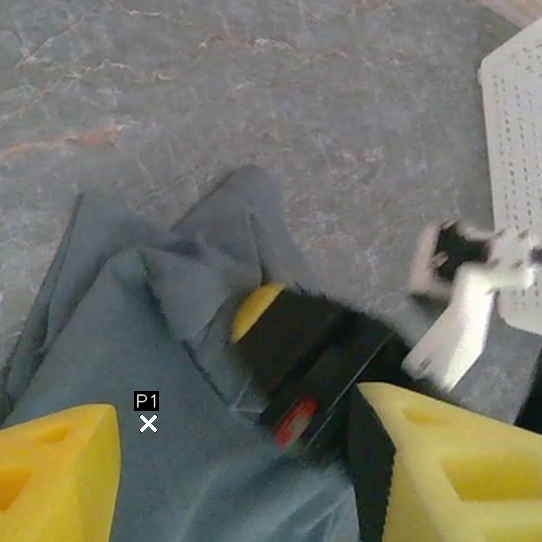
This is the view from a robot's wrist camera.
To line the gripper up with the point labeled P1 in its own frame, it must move 7.2 in down.
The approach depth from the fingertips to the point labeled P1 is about 6.7 in.
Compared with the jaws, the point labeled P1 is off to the left.
